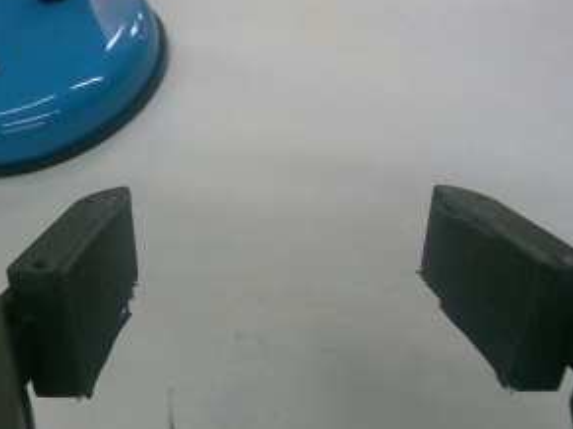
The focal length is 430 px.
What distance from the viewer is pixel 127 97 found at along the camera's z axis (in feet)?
0.64

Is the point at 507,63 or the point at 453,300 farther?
the point at 507,63

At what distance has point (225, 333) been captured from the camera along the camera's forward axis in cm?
14.0

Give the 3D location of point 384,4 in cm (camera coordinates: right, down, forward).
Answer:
(5.3, -11.6, 24.1)

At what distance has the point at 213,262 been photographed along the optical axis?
155 millimetres

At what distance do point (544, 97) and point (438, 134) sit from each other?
0.174 feet

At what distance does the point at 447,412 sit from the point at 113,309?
0.326ft

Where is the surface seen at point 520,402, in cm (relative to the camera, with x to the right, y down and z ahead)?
(6.7, 5.4, 12.8)

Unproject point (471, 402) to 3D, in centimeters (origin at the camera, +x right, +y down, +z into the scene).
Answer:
(5.3, 5.5, 12.8)

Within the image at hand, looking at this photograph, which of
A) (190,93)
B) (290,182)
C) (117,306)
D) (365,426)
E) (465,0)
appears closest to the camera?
(117,306)

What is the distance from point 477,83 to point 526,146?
0.133 feet

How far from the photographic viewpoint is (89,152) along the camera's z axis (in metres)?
0.19

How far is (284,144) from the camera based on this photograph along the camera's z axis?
18.7 centimetres

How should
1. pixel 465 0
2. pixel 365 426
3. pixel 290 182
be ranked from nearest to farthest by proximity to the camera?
1. pixel 365 426
2. pixel 290 182
3. pixel 465 0

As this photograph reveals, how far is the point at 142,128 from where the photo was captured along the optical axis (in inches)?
7.70

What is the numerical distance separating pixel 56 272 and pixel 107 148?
5.43 inches

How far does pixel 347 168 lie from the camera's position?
178 millimetres

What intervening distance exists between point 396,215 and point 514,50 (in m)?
0.12

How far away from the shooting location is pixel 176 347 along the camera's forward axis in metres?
0.14

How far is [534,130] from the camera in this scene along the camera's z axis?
0.19 m

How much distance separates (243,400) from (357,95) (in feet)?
0.46

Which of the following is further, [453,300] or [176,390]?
[176,390]

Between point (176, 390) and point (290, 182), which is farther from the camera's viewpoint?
point (290, 182)
